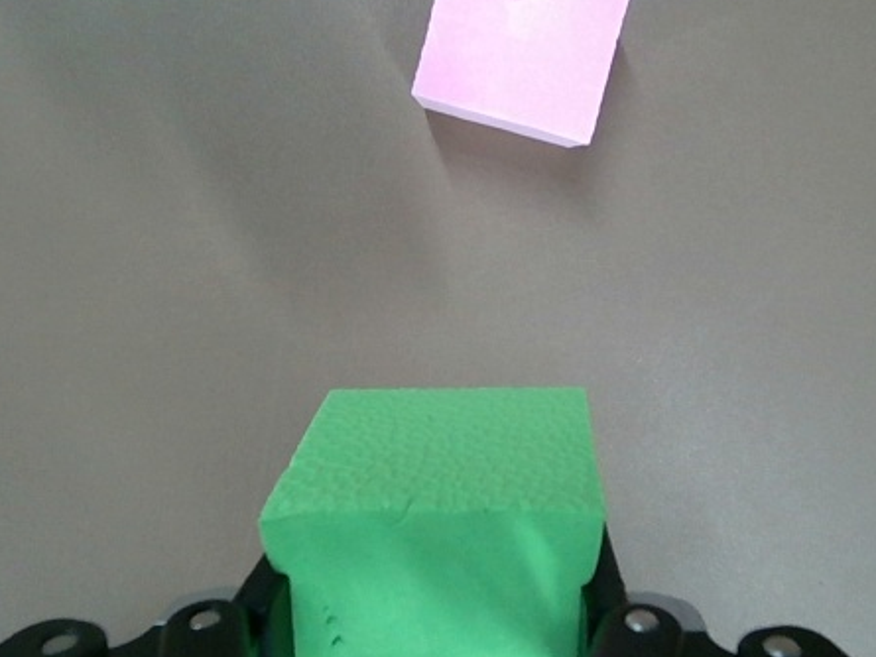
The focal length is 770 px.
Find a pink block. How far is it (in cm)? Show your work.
Location: (528, 14)
Edges: (433, 8), (610, 56)
Size in the image = √((610 - 433)² + (56 - 8)²) = 183 px
Real size ≈ 6.0 cm
Depth = focal length × real size / size in the image = 770 × 6.0 / 183 = 25.2 cm
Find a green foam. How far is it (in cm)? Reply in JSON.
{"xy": [432, 522], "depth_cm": 12.1}
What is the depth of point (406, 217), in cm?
32.0
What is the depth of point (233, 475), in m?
0.338
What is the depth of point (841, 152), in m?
0.318
